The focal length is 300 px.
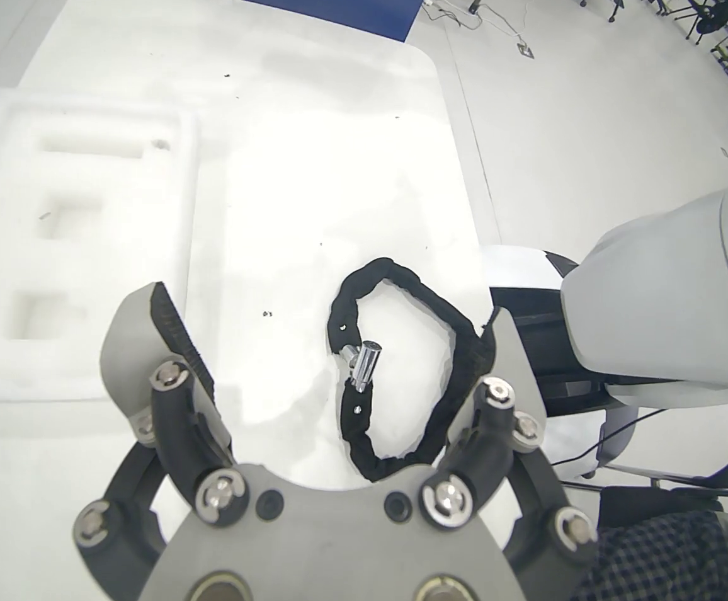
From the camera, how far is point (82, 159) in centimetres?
25.5

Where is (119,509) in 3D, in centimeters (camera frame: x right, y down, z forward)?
(-5.6, 4.9, 6.2)

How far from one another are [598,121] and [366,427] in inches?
110.32

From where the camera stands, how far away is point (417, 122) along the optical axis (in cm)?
48.4

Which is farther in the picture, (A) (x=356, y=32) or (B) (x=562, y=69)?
(B) (x=562, y=69)

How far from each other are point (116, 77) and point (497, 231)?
4.663ft

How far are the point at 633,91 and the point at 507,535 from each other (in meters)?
3.696

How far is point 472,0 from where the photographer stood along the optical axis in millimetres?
2080

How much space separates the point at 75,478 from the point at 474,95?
214.9cm

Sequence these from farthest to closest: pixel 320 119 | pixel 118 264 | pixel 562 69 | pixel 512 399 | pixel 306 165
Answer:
1. pixel 562 69
2. pixel 320 119
3. pixel 306 165
4. pixel 118 264
5. pixel 512 399

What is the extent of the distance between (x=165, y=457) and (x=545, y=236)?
1.764m

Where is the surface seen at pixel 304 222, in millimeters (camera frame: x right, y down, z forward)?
(-71, -94, 354)

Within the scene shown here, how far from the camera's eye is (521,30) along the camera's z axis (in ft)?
7.155

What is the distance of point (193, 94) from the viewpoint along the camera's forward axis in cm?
35.7

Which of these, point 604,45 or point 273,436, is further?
point 604,45

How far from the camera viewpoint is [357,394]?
281mm

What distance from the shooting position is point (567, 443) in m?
0.661

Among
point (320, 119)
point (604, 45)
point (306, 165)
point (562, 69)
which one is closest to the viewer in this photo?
point (306, 165)

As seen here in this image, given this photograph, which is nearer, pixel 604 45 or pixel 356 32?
pixel 356 32

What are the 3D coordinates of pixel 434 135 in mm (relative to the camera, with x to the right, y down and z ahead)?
(114, -267, 487)

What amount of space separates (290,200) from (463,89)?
1807 millimetres

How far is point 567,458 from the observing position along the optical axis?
2.142ft

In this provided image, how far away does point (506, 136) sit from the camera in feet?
5.467
